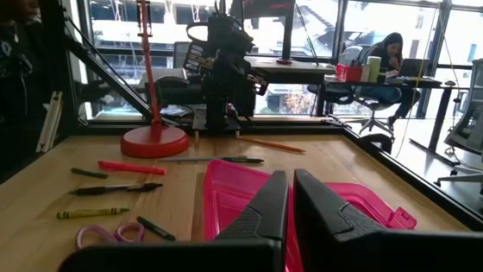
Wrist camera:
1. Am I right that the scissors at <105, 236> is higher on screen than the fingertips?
no
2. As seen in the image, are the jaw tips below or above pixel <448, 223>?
above
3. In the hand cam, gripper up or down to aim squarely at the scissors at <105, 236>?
down
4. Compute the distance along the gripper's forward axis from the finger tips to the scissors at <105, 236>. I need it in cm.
18.8 centimeters
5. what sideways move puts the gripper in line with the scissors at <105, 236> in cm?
20.8 centimeters left
